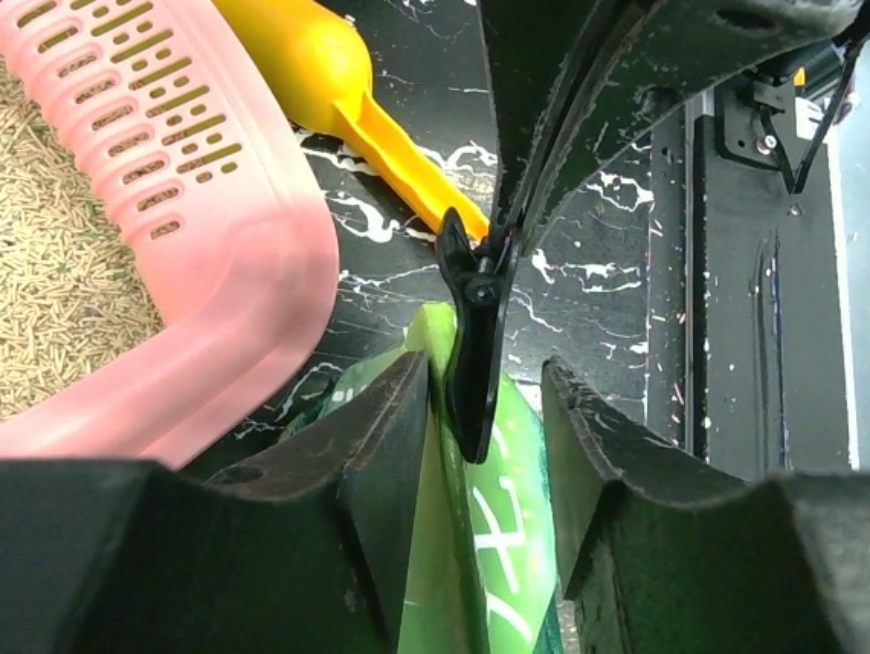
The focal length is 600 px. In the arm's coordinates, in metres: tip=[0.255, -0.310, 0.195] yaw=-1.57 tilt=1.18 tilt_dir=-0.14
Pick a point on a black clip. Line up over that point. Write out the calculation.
Black clip: pixel (480, 272)
Where the gripper would land: (482, 369)
Gap right in the image ≈ 0.001 m
Gap up in the image ≈ 0.027 m
Image right, in the arm's axes = (cos(yaw), sin(yaw)) = (cos(-1.57), sin(-1.57)) = (0.001, -1.000)
Image up, in the arm's axes = (-sin(yaw), cos(yaw)) = (1.000, 0.001)
Move = gap right × image right + gap up × image up = 0.001 × (0.001, -1.000) + 0.027 × (1.000, 0.001) = (0.027, -0.001) m
Target = tip + move = (0.255, -0.310) + (0.027, -0.001) = (0.282, -0.311) m
Distance to move = √(0.027² + (-0.001)²) = 0.027 m
Already lined up (within 0.02 m)? 0.027 ≥ 0.02, so no
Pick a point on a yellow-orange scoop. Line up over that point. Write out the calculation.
Yellow-orange scoop: pixel (310, 54)
Where the gripper would land: (482, 369)
Gap right in the image ≈ -0.053 m
Gap up in the image ≈ 0.178 m
Image right, in the arm's axes = (cos(yaw), sin(yaw)) = (cos(-1.57), sin(-1.57)) = (0.001, -1.000)
Image up, in the arm's axes = (-sin(yaw), cos(yaw)) = (1.000, 0.001)
Move = gap right × image right + gap up × image up = -0.053 × (0.001, -1.000) + 0.178 × (1.000, 0.001) = (0.178, 0.053) m
Target = tip + move = (0.255, -0.310) + (0.178, 0.053) = (0.433, -0.257) m
Distance to move = √(0.178² + 0.053²) = 0.186 m
Already lined up (within 0.02 m)? 0.186 ≥ 0.02, so no
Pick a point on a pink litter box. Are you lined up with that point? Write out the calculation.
Pink litter box: pixel (133, 66)
Where the gripper would land: (482, 369)
Gap right in the image ≈ -0.115 m
Gap up in the image ≈ 0.121 m
Image right, in the arm's axes = (cos(yaw), sin(yaw)) = (cos(-1.57), sin(-1.57)) = (0.001, -1.000)
Image up, in the arm's axes = (-sin(yaw), cos(yaw)) = (1.000, 0.001)
Move = gap right × image right + gap up × image up = -0.115 × (0.001, -1.000) + 0.121 × (1.000, 0.001) = (0.121, 0.115) m
Target = tip + move = (0.255, -0.310) + (0.121, 0.115) = (0.376, -0.195) m
Distance to move = √(0.121² + 0.115²) = 0.167 m
Lined up (within 0.02 m)? 0.167 ≥ 0.02, so no
